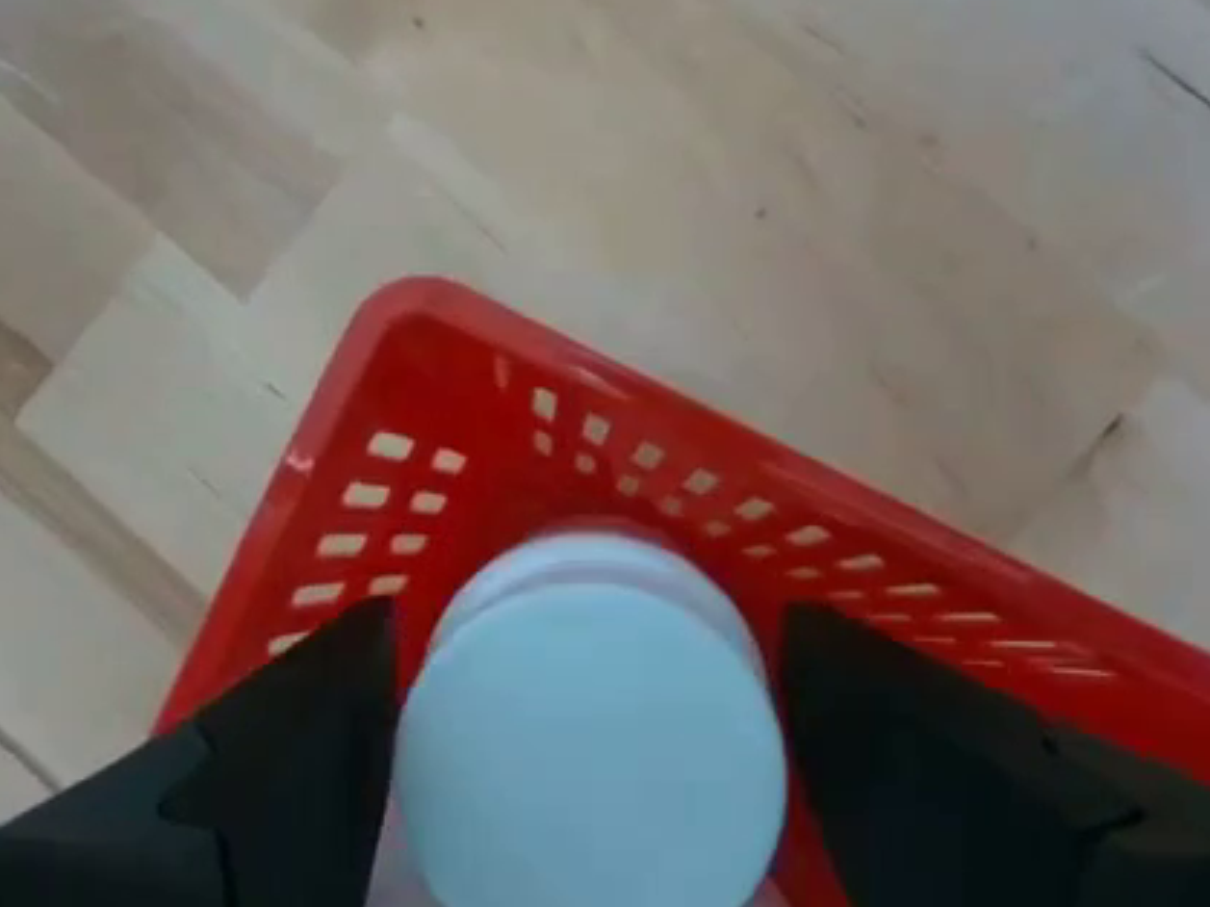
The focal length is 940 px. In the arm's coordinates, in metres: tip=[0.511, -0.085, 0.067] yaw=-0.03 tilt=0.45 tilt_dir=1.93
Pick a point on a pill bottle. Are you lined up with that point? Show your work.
Pill bottle: pixel (584, 743)
Going straight down, the gripper lands at: (594, 641)
Offset right in the image ≈ 0.002 m
Offset up in the image ≈ -0.006 m
Image right, in the arm's axes = (cos(yaw), sin(yaw)) = (cos(-0.03), sin(-0.03)) = (1.000, -0.030)
Image up, in the arm's axes = (-sin(yaw), cos(yaw)) = (0.030, 1.000)
Move = offset right * image right + offset up * image up = 0.002 * (1.000, -0.030) + (-0.006) * (0.030, 1.000) = (0.002, -0.006) m
Goal = tip + move = (0.511, -0.085) + (0.002, -0.006) = (0.513, -0.091) m
Distance to move = sqrt(0.002^2 + (-0.006)^2) = 0.006 m
Lined up (within 0.02 m)? 0.006 < 0.02, so yes
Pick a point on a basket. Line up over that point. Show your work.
Basket: pixel (440, 339)
Going straight down, the gripper lands at: (594, 641)
Offset right in the image ≈ -0.016 m
Offset up in the image ≈ 0.035 m
Image right, in the arm's axes = (cos(yaw), sin(yaw)) = (cos(-0.03), sin(-0.03)) = (1.000, -0.030)
Image up, in the arm's axes = (-sin(yaw), cos(yaw)) = (0.030, 1.000)
Move = offset right * image right + offset up * image up = -0.016 * (1.000, -0.030) + 0.035 * (0.030, 1.000) = (-0.015, 0.035) m
Goal = tip + move = (0.511, -0.085) + (-0.015, 0.035) = (0.496, -0.050) m
Distance to move = sqrt((-0.015)^2 + 0.035^2) = 0.038 m
Lined up before the move (within 0.02 m)? 0.038 >= 0.02, so no
